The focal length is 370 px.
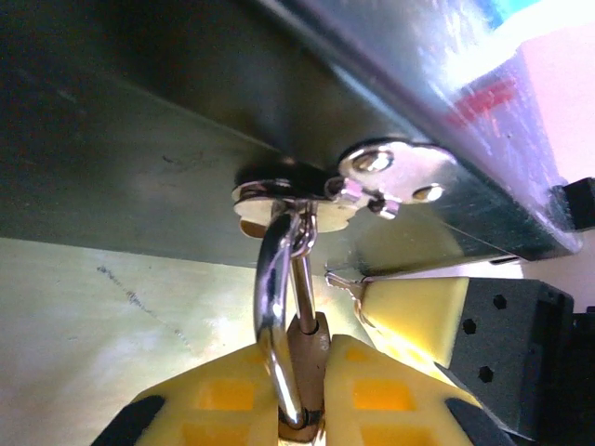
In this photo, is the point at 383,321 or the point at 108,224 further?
the point at 383,321

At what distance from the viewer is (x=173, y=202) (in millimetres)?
72

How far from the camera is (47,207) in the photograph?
7.1 cm

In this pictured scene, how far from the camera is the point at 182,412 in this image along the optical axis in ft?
0.199

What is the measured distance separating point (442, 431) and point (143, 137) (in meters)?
0.063

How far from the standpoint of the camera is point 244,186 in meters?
0.063

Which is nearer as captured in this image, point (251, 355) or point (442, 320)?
point (251, 355)

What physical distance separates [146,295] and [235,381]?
0.055m

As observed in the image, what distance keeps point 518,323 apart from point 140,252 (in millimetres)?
138

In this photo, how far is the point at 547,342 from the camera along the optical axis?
14.5cm

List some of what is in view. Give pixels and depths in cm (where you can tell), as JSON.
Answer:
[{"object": "padlock", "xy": [307, 337], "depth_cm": 8.4}, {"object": "key", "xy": [342, 282]}]

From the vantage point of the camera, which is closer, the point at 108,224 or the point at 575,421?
the point at 108,224

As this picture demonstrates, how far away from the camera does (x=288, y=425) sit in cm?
7.4

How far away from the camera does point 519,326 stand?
0.452 feet

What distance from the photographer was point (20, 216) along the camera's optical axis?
0.075 meters

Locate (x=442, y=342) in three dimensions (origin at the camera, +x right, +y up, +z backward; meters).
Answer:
(0.053, -0.044, -0.133)

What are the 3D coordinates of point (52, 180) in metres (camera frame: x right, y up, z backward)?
(-0.041, 0.007, -0.061)

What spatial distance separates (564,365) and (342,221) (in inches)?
5.03
